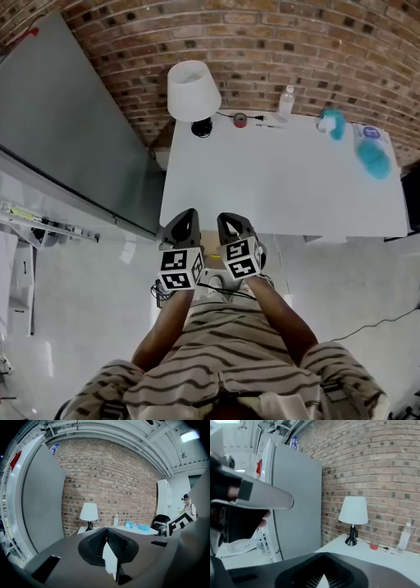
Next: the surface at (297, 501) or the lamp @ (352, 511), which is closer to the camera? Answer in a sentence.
The lamp @ (352, 511) is the nearer one.

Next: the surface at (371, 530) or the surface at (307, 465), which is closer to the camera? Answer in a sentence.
The surface at (371, 530) is the nearer one.

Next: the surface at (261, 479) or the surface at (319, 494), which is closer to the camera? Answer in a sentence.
The surface at (261, 479) is the nearer one.

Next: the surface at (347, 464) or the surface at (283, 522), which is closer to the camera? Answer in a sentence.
The surface at (283, 522) is the nearer one.

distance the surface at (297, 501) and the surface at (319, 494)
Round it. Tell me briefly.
About 11 inches.

